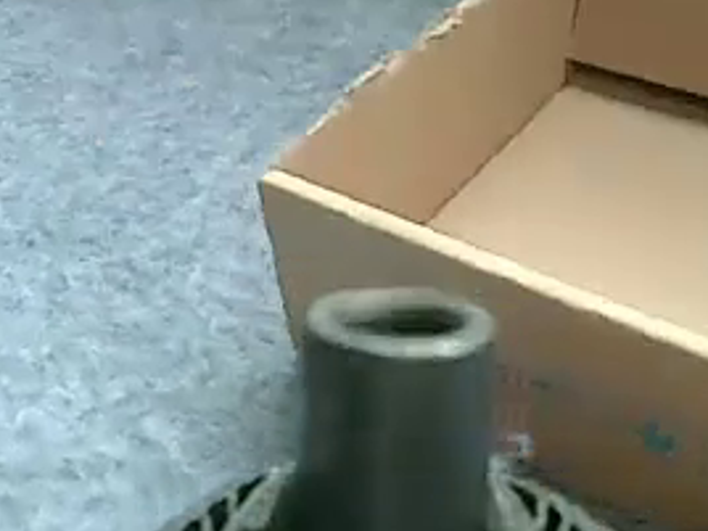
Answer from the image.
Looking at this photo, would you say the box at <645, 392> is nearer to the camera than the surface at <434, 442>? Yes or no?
No.
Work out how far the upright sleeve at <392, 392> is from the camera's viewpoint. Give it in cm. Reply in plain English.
From the viewpoint of this photo, the upright sleeve at <392, 392> is 10.4 cm away.
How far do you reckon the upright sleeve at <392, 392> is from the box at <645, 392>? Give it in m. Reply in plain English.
The segment joining the upright sleeve at <392, 392> and the box at <645, 392> has a length of 0.115 m.
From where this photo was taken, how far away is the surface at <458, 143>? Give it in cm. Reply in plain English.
From the lens, the surface at <458, 143> is about 30.5 cm away.
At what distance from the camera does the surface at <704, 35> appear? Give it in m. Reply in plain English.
Along the camera's viewing axis, the surface at <704, 35> is 0.318 m out.
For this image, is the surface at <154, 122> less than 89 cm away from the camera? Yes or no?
Yes.
